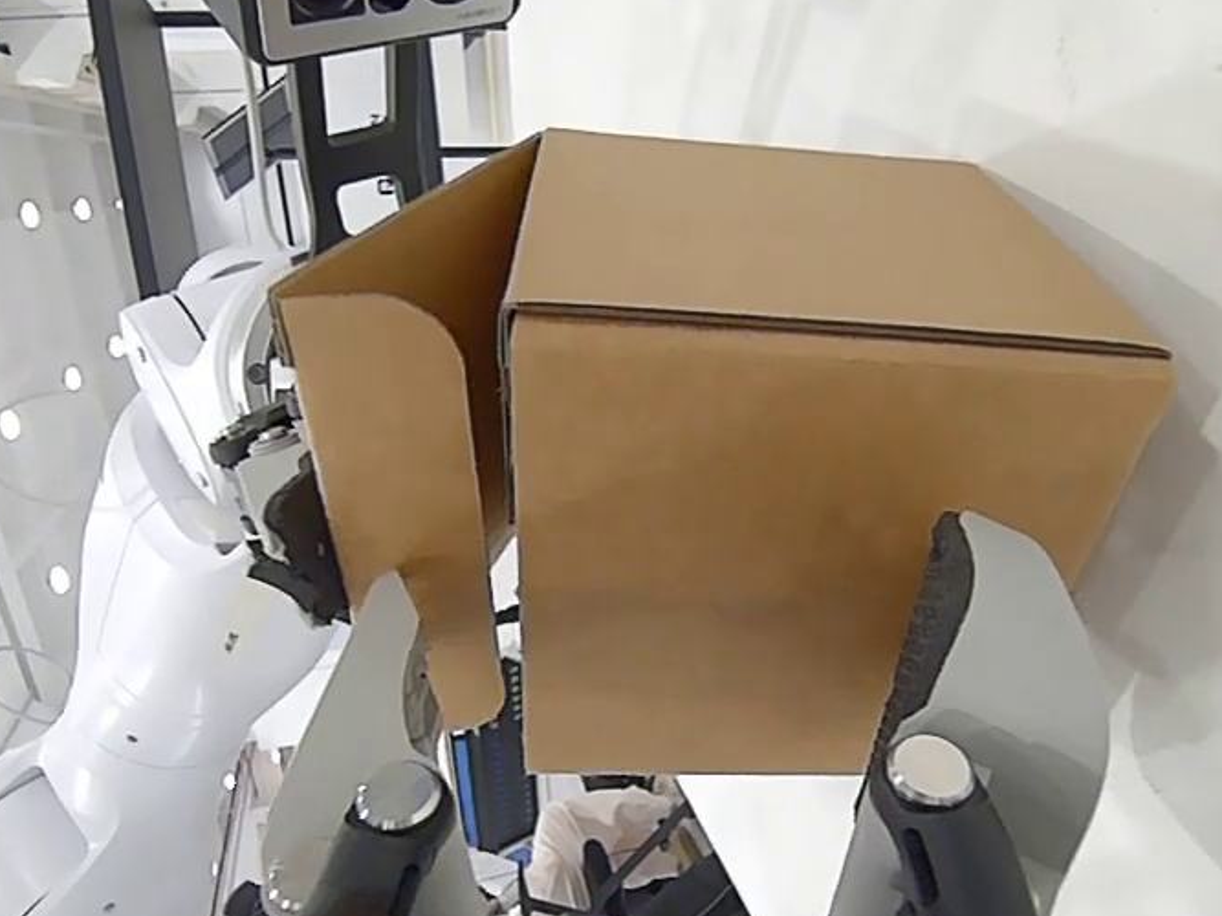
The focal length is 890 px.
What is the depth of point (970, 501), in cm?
11.5
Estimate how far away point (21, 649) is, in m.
4.916
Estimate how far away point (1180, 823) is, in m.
0.132
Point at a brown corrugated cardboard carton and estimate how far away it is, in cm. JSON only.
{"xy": [726, 380], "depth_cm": 10.2}
